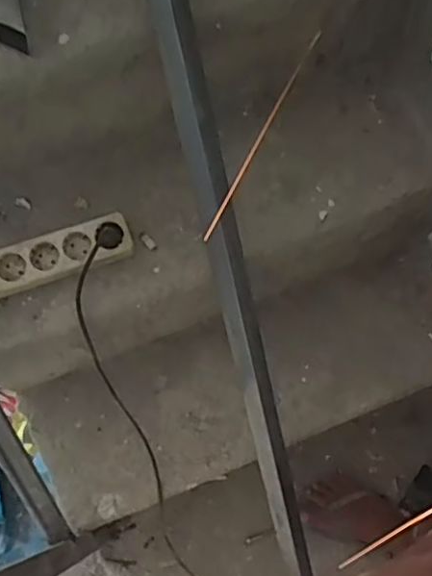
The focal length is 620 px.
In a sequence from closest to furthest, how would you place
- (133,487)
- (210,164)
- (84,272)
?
(210,164) < (84,272) < (133,487)

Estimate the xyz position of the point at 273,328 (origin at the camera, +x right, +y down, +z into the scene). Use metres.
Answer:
(0.101, 0.071, 1.084)

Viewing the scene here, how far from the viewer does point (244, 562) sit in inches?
48.79

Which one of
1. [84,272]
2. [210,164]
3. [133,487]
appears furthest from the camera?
[133,487]

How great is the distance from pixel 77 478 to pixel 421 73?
85.7 cm

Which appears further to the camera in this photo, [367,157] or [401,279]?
[401,279]

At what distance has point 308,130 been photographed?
92.8cm

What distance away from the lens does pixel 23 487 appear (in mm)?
828

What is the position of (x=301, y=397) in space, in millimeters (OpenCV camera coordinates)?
(148, 189, 1069)

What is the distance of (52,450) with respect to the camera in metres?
1.03

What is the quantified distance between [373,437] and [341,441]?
0.07 meters

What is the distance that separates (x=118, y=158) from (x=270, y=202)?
9.44 inches

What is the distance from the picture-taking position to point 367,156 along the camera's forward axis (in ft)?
3.02

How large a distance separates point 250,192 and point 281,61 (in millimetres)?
214

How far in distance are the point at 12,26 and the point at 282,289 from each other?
579 mm

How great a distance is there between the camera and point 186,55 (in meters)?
0.70

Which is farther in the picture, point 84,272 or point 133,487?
point 133,487

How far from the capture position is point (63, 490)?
1.03 metres

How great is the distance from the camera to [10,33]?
674 mm

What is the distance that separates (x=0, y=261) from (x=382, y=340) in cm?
65.7

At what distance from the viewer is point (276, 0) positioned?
32.38 inches

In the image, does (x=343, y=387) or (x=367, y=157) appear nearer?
(x=367, y=157)

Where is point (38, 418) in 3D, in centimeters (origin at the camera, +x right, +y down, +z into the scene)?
(-29.6, 21.8, 104.0)
